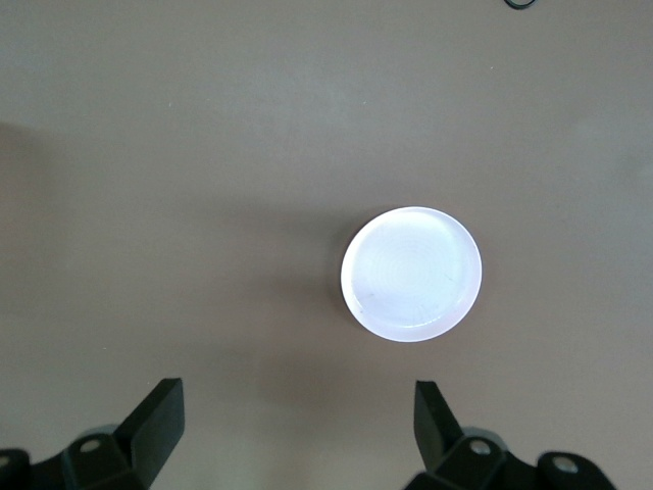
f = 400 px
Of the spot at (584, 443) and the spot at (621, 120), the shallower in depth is the spot at (621, 120).
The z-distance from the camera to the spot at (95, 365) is fifty-seven centimetres.
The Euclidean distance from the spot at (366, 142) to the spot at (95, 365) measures fifty centimetres.
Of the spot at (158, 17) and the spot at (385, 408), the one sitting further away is the spot at (385, 408).
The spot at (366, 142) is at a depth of fifty-one centimetres.
